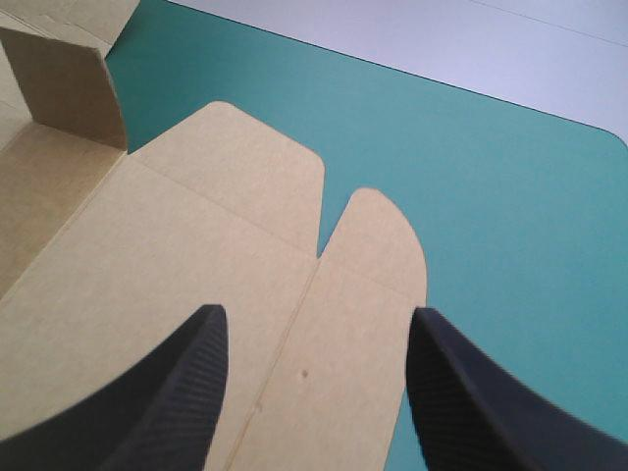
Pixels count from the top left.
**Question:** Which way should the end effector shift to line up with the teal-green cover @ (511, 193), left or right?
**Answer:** Pretty sure it's right.

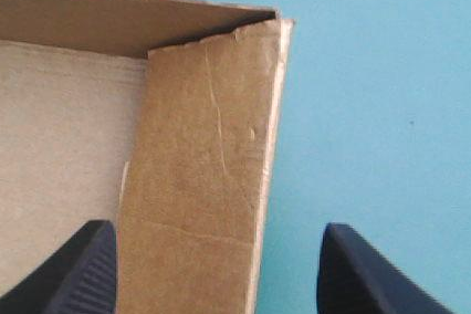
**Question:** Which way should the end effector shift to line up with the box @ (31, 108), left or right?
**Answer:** Pretty sure it's left.

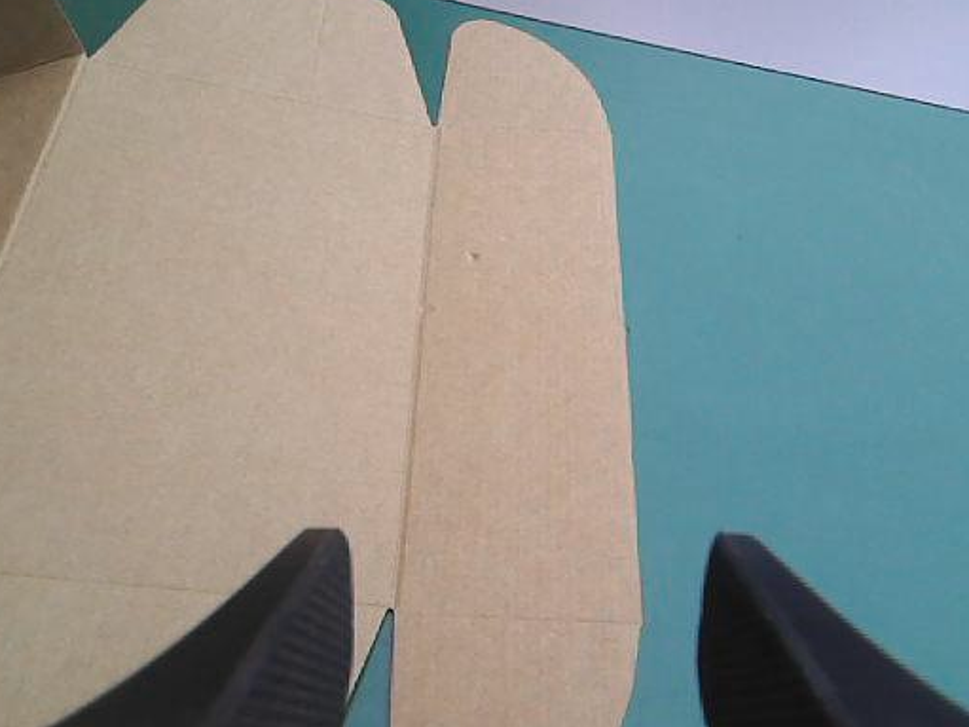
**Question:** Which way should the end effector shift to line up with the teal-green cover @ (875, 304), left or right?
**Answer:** Pretty sure it's right.

